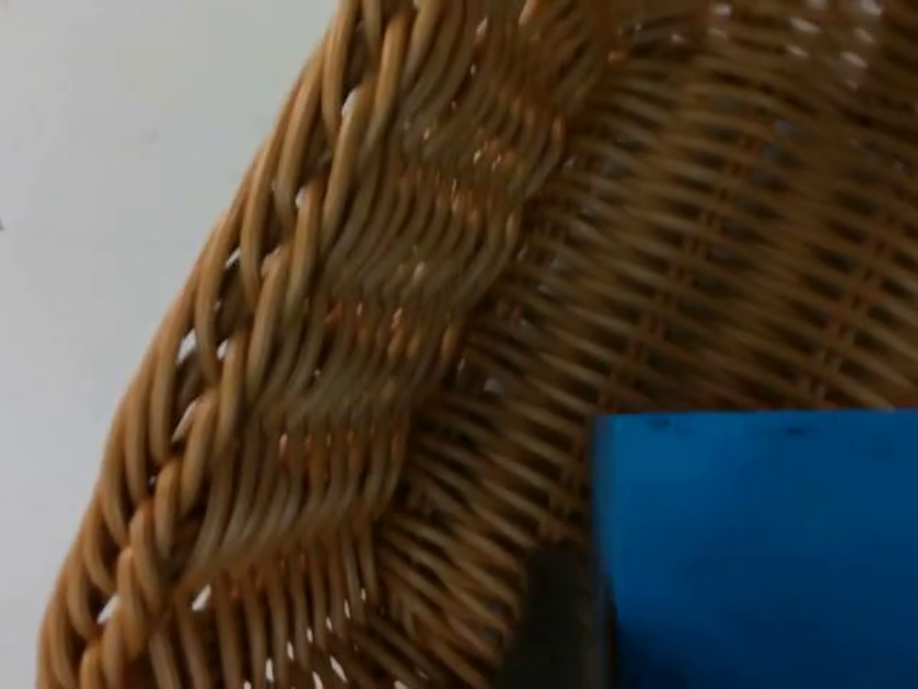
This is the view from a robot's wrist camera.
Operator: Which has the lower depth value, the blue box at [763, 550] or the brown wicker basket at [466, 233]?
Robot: blue box
